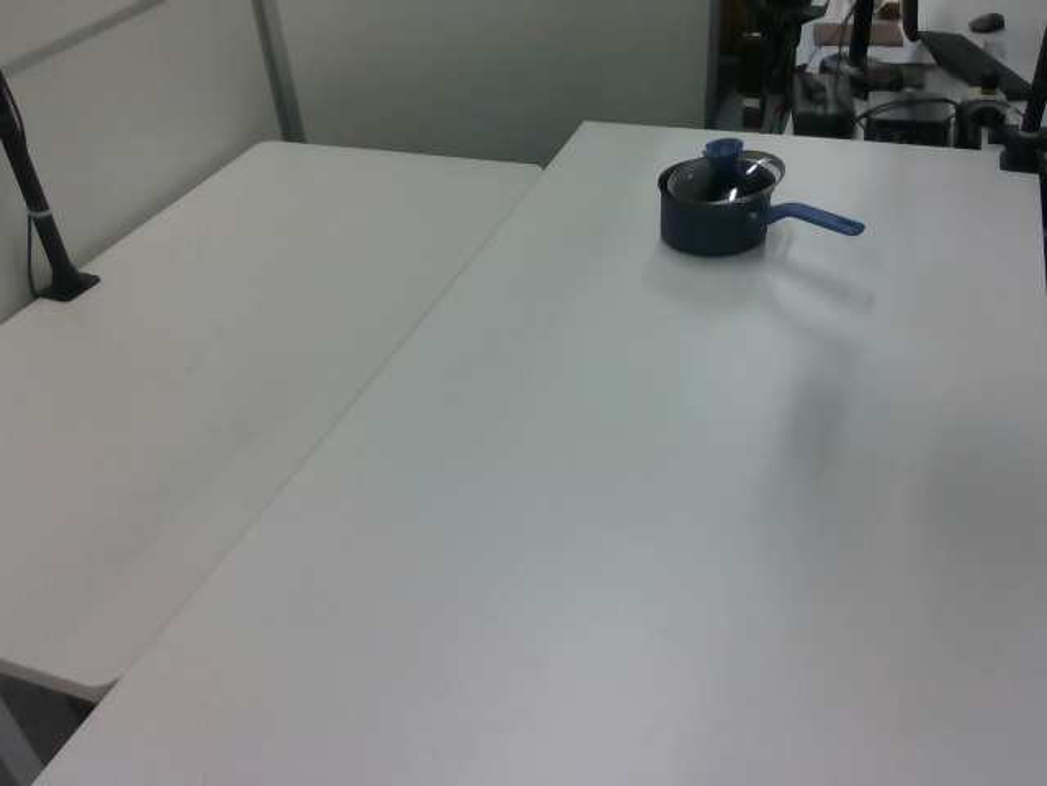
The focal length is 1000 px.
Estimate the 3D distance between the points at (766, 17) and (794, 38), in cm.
7.0
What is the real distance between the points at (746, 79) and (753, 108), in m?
0.034
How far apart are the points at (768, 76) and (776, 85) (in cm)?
10.3
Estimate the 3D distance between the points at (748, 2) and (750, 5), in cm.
0.4
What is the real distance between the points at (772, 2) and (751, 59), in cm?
5.6
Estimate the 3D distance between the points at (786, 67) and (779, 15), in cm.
11.5
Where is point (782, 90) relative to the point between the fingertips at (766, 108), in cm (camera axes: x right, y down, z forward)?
2.4, -2.7, 2.5
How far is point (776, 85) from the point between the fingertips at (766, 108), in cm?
4.4
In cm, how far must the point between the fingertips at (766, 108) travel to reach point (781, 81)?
4.6
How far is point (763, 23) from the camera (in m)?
0.994
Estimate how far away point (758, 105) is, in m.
1.027
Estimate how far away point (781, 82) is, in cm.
110.5
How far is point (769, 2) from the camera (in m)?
0.979
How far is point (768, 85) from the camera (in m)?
1.015
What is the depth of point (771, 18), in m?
0.988
